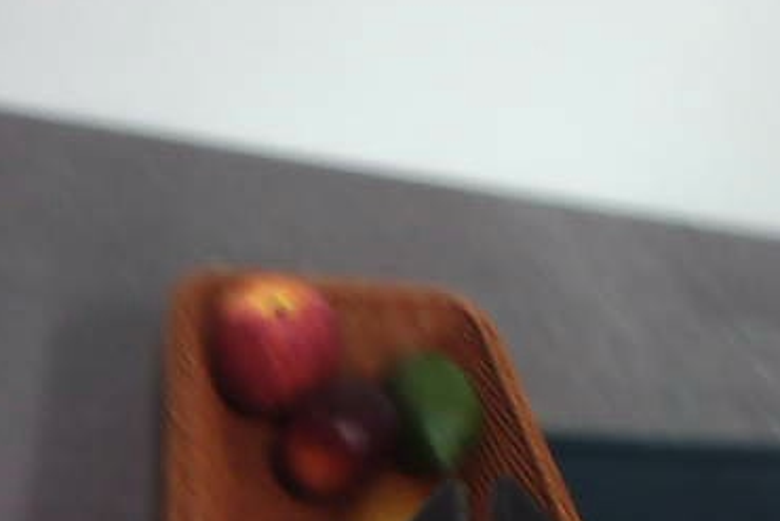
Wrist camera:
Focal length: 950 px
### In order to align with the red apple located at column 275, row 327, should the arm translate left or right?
left

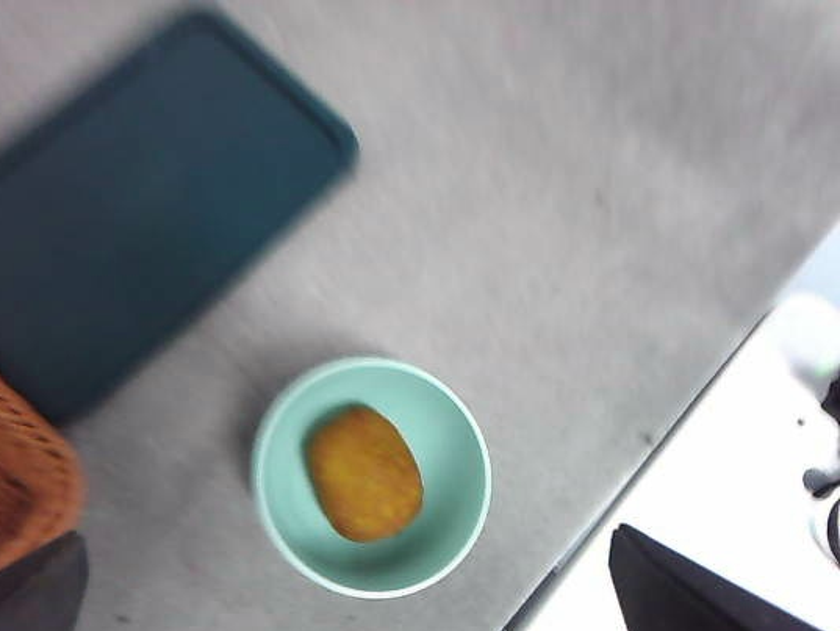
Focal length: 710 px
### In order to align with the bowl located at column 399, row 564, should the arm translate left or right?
right

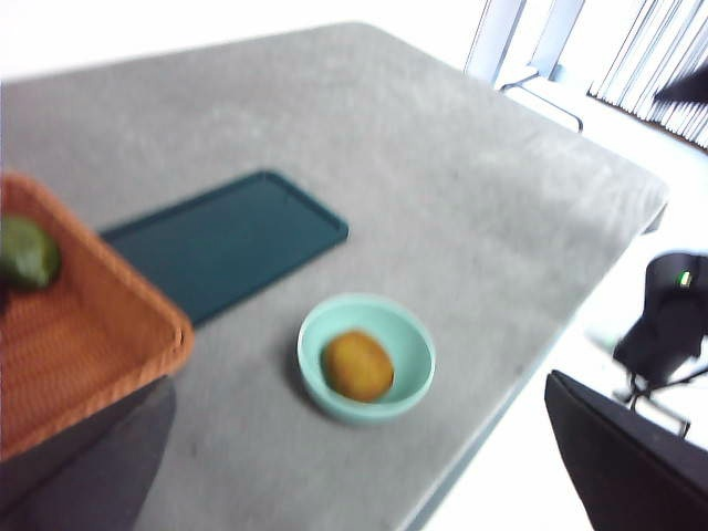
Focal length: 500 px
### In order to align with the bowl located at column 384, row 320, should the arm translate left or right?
right

